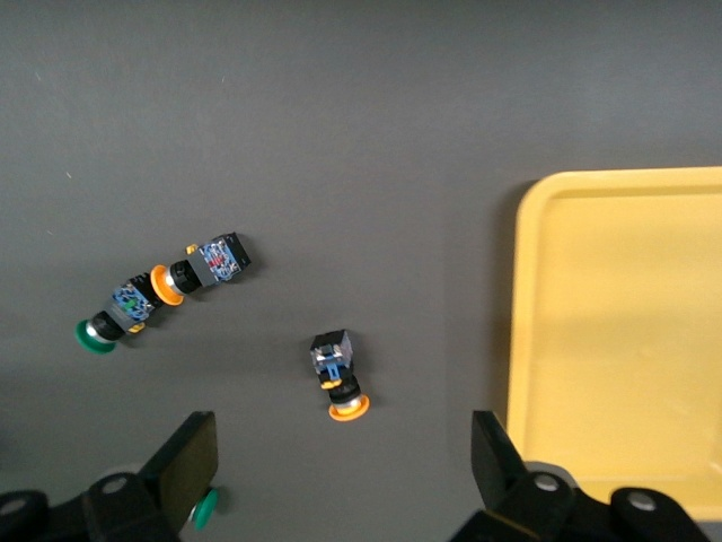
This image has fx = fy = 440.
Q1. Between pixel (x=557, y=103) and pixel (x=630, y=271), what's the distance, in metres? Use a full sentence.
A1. The segment joining pixel (x=557, y=103) and pixel (x=630, y=271) has a length of 0.161 metres.

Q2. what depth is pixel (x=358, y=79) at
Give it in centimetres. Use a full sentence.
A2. Pixel (x=358, y=79) sits 35.6 centimetres from the camera.

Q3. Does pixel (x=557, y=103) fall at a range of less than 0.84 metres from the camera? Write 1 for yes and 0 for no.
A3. 1

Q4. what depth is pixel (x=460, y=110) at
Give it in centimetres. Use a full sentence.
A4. In this image, the depth of pixel (x=460, y=110) is roughly 35.8 centimetres.

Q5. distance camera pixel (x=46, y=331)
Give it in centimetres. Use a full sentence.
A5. Pixel (x=46, y=331) has a depth from the camera of 42.8 centimetres.

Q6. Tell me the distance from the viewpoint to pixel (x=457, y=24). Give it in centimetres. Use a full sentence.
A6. Pixel (x=457, y=24) sits 34.2 centimetres from the camera.

